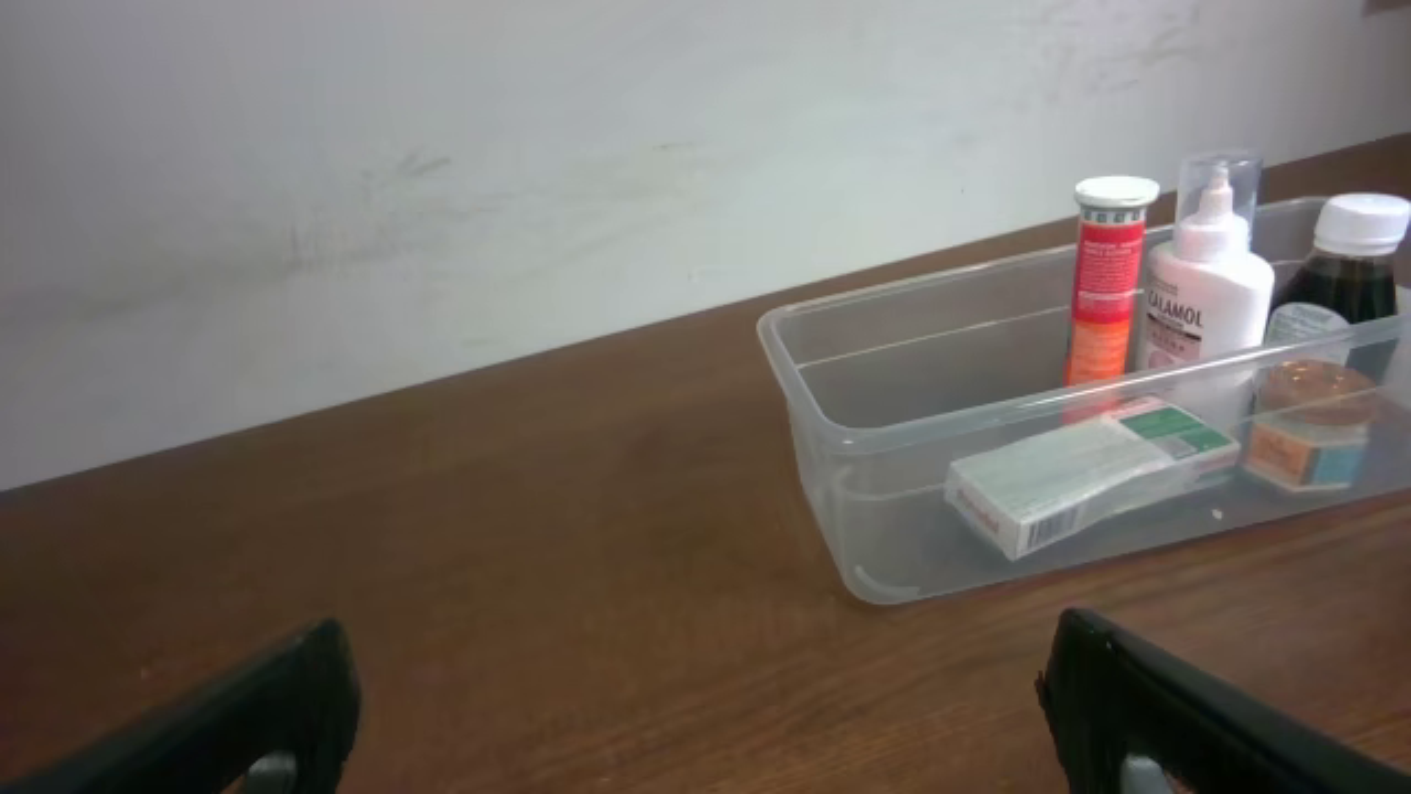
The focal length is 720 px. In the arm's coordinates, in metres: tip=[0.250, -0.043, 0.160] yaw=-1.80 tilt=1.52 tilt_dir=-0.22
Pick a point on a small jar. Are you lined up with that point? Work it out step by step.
Small jar: at (1315, 417)
Going straight down, the gripper lands: below the image
Offset right in the image ≈ 0.241 m
Offset up in the image ≈ 0.192 m
Image right, in the arm's axes = (cos(yaw), sin(yaw)) = (cos(-1.80), sin(-1.80)) = (-0.227, -0.974)
Image up, in the arm's axes = (-sin(yaw), cos(yaw)) = (0.974, -0.227)
Move = offset right * image right + offset up * image up = 0.241 * (-0.227, -0.974) + 0.192 * (0.974, -0.227) = (0.132, -0.278) m
Target = tip + move = (0.250, -0.043) + (0.132, -0.278) = (0.382, -0.321) m
Distance to move = sqrt(0.132^2 + (-0.278)^2) = 0.308 m
Lined up (within 0.02 m)? 0.308 >= 0.02, so no
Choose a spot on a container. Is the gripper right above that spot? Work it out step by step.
Container: at (918, 360)
Going straight down, the gripper lands: below the image
Offset right in the image ≈ 0.097 m
Offset up in the image ≈ 0.291 m
Image right, in the arm's axes = (cos(yaw), sin(yaw)) = (cos(-1.80), sin(-1.80)) = (-0.227, -0.974)
Image up, in the arm's axes = (-sin(yaw), cos(yaw)) = (0.974, -0.227)
Move = offset right * image right + offset up * image up = 0.097 * (-0.227, -0.974) + 0.291 * (0.974, -0.227) = (0.261, -0.161) m
Target = tip + move = (0.250, -0.043) + (0.261, -0.161) = (0.511, -0.204) m
Distance to move = sqrt(0.261^2 + (-0.161)^2) = 0.307 m
Lined up (within 0.02 m)? 0.307 >= 0.02, so no
